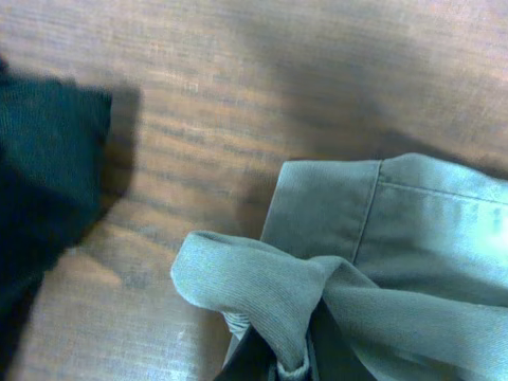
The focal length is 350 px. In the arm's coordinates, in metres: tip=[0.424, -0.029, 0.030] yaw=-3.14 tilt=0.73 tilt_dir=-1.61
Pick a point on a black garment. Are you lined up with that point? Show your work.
Black garment: at (26, 126)
Spot straight below the gripper: (278, 305)
Error right in the picture ~ -0.082 m
Error up in the picture ~ 0.055 m
Picture right, in the arm's axes = (cos(yaw), sin(yaw)) = (cos(-3.14), sin(-3.14)) = (-1.000, -0.002)
Picture up, in the arm's axes = (-sin(yaw), cos(yaw)) = (0.002, -1.000)
Move = error right * picture right + error up * picture up = -0.082 * (-1.000, -0.002) + 0.055 * (0.002, -1.000) = (0.082, -0.055) m
Target = tip + move = (0.424, -0.029) + (0.082, -0.055) = (0.506, -0.084) m
Distance to move = sqrt(0.082**2 + (-0.055)**2) = 0.099 m
Lined up (within 0.02 m)? 0.099 >= 0.02, so no
